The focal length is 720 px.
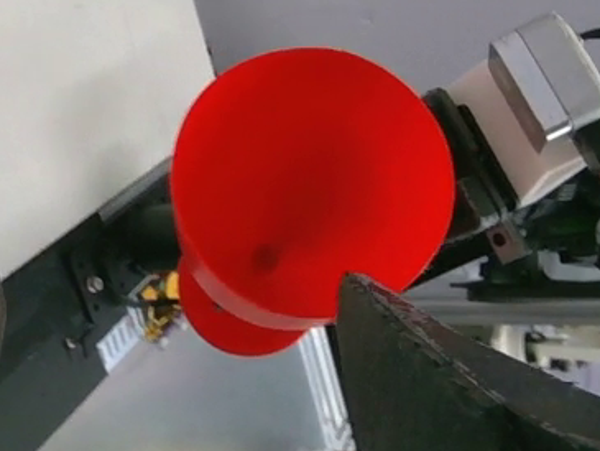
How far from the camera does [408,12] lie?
31.64 inches

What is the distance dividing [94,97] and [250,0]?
0.30 m

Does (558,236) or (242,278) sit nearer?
(242,278)

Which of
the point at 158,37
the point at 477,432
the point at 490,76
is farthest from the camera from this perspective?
the point at 158,37

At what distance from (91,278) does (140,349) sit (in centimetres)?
10.3

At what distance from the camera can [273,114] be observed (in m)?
0.23

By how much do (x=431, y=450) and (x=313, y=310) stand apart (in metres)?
0.12

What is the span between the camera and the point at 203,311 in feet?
1.21

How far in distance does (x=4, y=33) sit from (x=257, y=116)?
37.6 cm

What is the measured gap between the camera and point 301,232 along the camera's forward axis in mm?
230

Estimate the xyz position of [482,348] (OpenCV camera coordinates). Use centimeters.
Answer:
(2.4, 1.7, 10.5)

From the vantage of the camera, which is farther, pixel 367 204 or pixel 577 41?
pixel 577 41

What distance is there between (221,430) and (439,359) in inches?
28.24

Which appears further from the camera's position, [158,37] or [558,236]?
[158,37]

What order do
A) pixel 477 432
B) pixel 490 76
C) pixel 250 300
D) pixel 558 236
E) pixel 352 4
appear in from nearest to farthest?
pixel 477 432 < pixel 250 300 < pixel 490 76 < pixel 558 236 < pixel 352 4

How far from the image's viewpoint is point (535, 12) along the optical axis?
2.524 feet

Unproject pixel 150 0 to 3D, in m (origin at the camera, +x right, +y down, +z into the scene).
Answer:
(-0.154, -0.230, 0.709)

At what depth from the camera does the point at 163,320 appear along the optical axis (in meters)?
0.68

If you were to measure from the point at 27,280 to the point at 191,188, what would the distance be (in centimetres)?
36.3

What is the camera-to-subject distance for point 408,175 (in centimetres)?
23.1

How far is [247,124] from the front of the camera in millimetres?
229

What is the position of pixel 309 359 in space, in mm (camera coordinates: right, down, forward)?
(8, 184, 1007)

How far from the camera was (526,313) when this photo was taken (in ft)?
2.18
